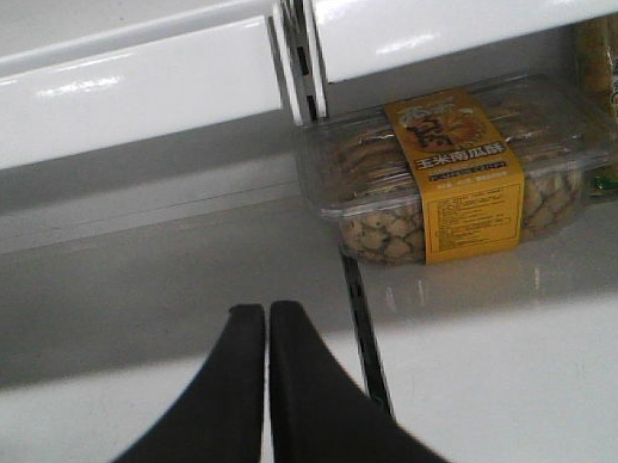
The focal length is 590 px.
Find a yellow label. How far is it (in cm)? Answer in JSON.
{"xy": [467, 170], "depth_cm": 42.8}
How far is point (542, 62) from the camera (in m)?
0.534
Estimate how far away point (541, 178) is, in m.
0.422
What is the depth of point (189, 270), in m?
0.567
